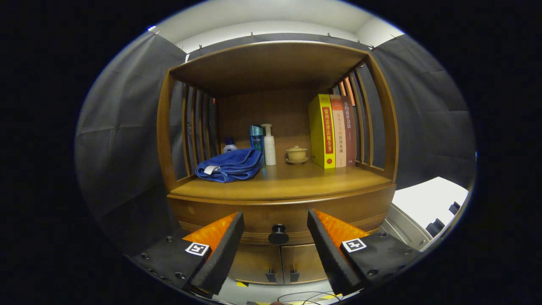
As the crow flies, pixel (284,251) to the small bottle near (229,146) is 55.5 cm.
When the countertop near (283,182) and the shut drawer near (279,220) are compared by camera distance, the farther is the countertop.
The estimated depth of pixel (198,142) from the camera is 46.2 cm.
Looking at the blue towel near (230,165) and the small bottle near (229,146), what sits nearer the lens is the blue towel.
Straight-line distance, the countertop near (283,182) to pixel (324,196): 12.6 cm.
The photo places pixel (182,184) at a depth of 34.5 cm.
